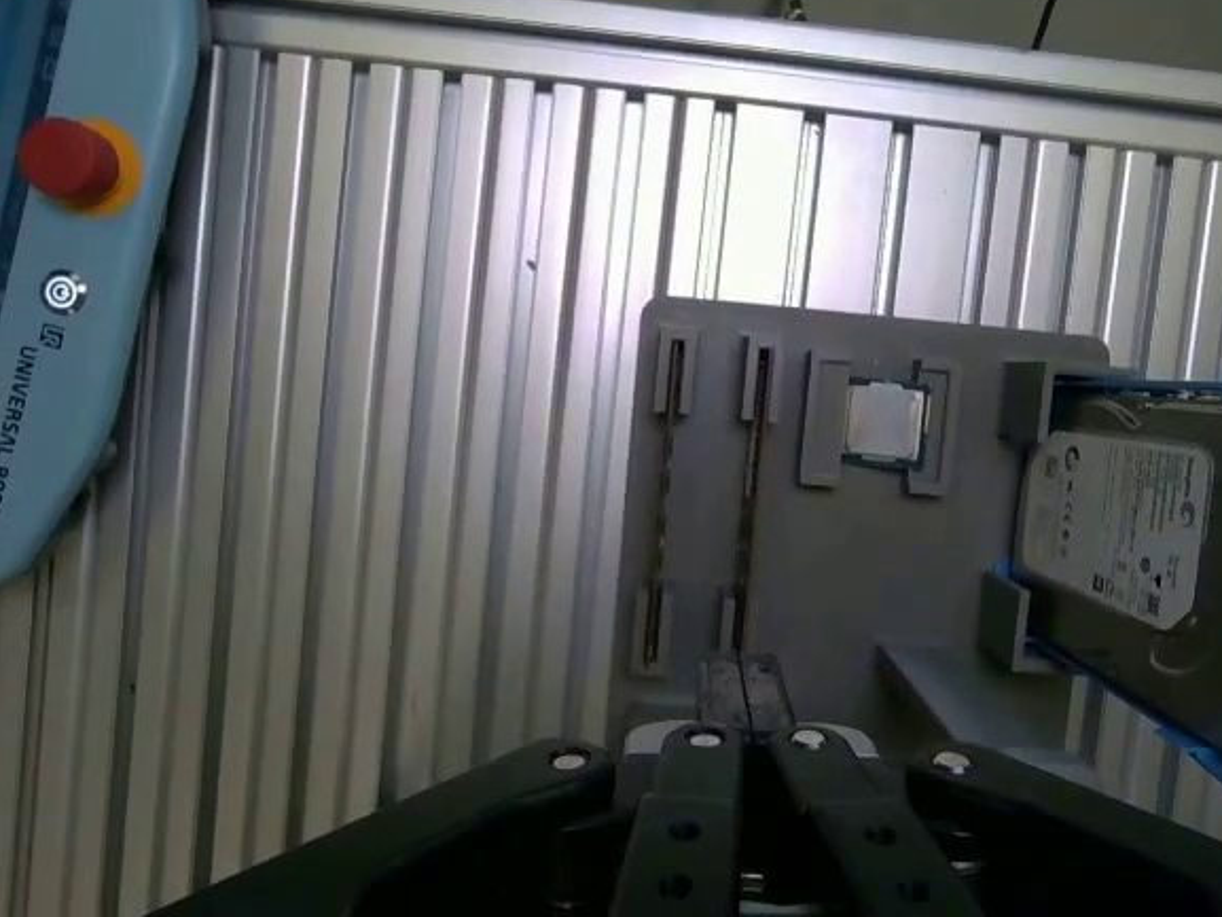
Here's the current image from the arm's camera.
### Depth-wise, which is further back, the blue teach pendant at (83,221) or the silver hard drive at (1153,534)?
the blue teach pendant

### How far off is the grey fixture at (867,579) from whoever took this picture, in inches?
~14.5 inches

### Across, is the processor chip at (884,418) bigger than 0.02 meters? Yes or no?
yes

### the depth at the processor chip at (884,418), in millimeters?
~357 millimeters

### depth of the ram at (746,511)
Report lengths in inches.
~14.2 inches

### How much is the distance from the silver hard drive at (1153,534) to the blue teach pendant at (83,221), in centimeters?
~40.4 centimeters

